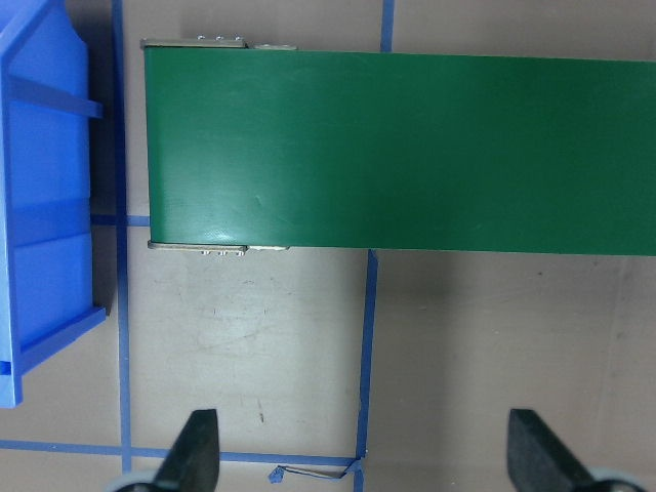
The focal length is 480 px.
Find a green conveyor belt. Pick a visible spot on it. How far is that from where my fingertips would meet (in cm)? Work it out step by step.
Where the fingertips would meet: at (367, 418), depth ≈ 16.0 cm
Green conveyor belt: at (410, 154), depth ≈ 37.3 cm
Forward = object depth - fingertip depth = 37.3 - 16.0 = 21.3 cm
Right of the fingertips ≈ 5.0 cm
Down from the fingertips ≈ -13.1 cm
Distance = √(forward² + right² + down²) = √(21.3² + 5.0² + (-13.1)²) = 25.5 cm
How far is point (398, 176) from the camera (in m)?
0.376
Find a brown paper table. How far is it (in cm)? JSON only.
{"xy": [513, 339], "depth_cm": 46.7}
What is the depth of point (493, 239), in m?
0.382
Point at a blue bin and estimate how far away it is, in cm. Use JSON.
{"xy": [41, 205], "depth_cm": 36.6}
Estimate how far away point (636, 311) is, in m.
0.462
